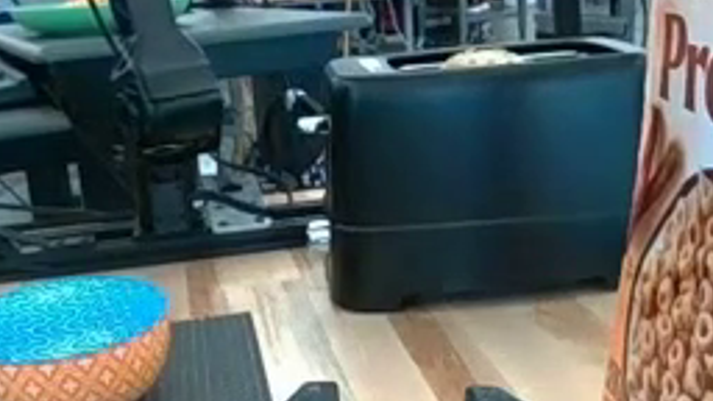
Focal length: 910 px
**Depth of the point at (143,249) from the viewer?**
approximately 77.3 centimetres

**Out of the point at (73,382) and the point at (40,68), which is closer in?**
the point at (73,382)

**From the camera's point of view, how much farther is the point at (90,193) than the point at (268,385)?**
approximately 67.6 centimetres

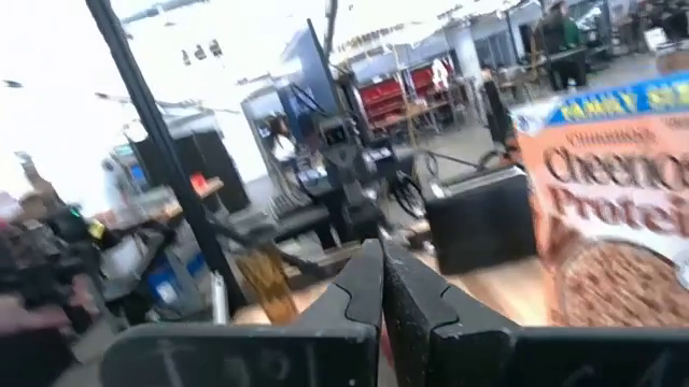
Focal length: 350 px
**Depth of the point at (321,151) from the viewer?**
approximately 67.8 centimetres

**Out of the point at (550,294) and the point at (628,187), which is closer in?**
the point at (628,187)

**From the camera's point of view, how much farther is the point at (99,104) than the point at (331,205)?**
approximately 254.8 centimetres

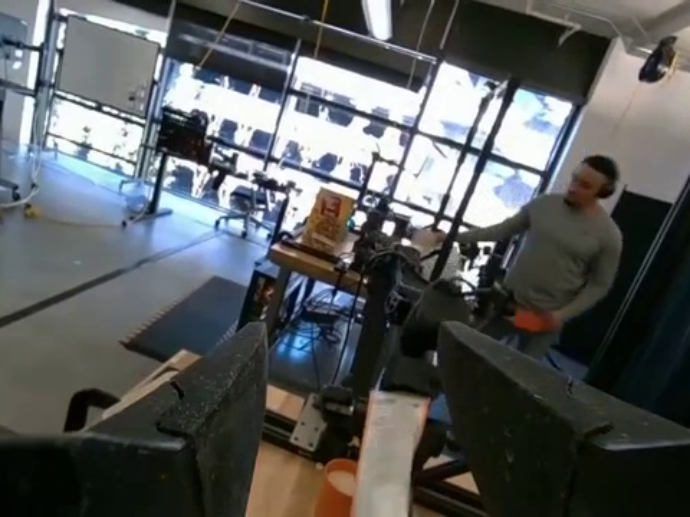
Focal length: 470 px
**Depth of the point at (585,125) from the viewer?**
approximately 462.6 centimetres

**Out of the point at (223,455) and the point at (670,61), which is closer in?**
the point at (223,455)

